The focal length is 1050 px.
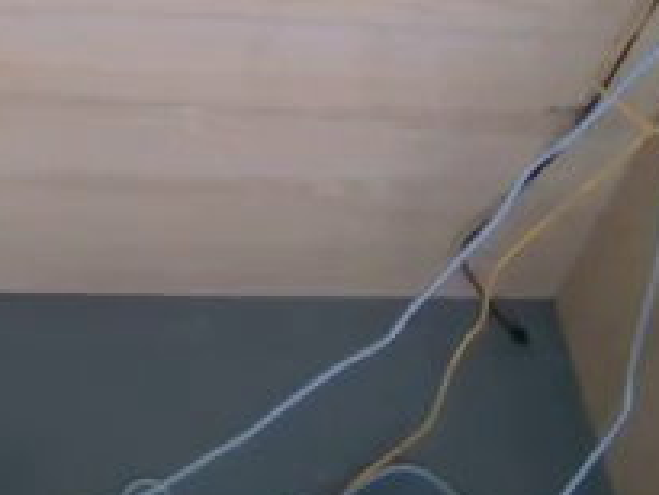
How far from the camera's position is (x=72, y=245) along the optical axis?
3.983 ft

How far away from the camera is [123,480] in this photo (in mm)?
1161

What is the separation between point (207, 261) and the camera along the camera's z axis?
1.268 m

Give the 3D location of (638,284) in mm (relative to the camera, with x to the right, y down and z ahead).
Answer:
(316, 35, 1210)

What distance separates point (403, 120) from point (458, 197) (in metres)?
0.148

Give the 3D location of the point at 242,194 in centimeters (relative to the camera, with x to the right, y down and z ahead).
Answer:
(-9.6, -5.8, 118.2)

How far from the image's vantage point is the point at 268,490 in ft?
3.905

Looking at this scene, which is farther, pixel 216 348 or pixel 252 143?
pixel 216 348

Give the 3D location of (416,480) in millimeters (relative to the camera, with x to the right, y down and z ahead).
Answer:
(87, 246, 1228)

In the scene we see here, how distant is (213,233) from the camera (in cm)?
123.0

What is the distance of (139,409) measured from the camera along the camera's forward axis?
1208 mm

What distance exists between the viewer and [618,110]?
113.4cm

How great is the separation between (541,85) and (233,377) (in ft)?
1.531

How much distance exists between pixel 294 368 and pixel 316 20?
44.2 cm

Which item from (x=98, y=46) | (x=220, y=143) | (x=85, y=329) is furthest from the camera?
(x=85, y=329)

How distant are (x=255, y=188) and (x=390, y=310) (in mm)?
259

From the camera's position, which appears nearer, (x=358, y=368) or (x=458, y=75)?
(x=458, y=75)

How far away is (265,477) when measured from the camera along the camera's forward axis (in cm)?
119.7

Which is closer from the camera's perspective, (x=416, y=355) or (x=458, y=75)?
(x=458, y=75)

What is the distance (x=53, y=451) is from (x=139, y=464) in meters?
0.093

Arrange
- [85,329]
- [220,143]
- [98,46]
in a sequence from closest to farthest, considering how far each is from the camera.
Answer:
[98,46], [220,143], [85,329]

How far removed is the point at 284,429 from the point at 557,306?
378 mm

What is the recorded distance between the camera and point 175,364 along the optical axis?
49.20 inches
